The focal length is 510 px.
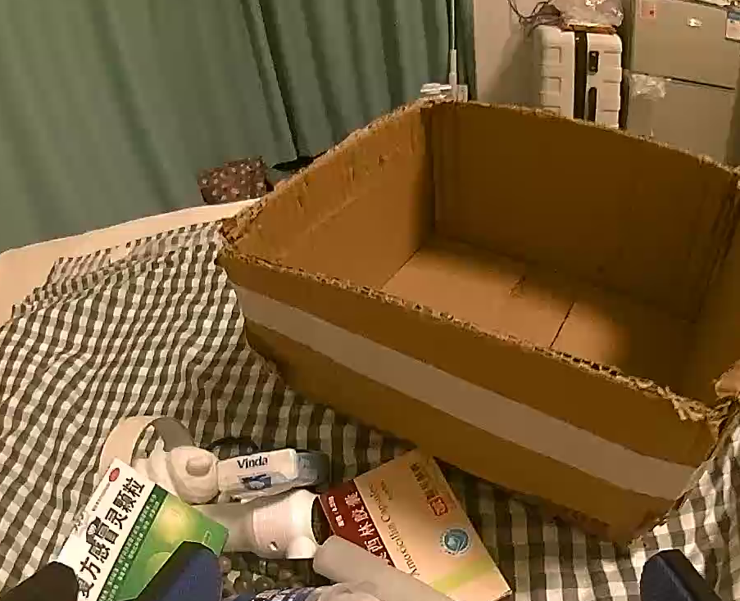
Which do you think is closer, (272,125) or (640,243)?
(640,243)

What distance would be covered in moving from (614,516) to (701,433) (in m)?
0.090

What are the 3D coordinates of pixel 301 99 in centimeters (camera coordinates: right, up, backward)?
(-32.2, 91.2, -214.5)

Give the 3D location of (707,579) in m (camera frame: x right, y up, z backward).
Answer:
(0.195, -0.154, -0.211)

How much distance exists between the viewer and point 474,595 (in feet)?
0.745

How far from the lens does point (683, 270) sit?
340 mm

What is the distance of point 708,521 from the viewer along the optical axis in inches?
9.55

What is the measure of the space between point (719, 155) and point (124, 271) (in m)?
1.829

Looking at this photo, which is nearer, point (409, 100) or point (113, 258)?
point (113, 258)

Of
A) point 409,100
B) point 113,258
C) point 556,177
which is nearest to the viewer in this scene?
point 556,177

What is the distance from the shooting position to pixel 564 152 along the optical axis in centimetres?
35.7

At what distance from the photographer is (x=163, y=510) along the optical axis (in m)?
0.234

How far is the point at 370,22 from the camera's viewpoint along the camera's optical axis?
1903 mm

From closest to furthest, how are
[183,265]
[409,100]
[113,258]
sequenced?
[183,265], [113,258], [409,100]

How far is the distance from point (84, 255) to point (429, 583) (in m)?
0.659

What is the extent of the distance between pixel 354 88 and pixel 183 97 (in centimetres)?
75.8

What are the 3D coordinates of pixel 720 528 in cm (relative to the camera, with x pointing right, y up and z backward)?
(21.8, -13.4, -23.6)

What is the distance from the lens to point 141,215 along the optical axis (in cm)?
142.4

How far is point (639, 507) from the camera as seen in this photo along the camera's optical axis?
0.204 metres

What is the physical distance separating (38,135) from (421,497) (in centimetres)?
125.3

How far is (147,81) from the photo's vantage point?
1354 millimetres

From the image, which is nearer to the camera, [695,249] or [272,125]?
[695,249]

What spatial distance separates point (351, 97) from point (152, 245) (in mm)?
1729
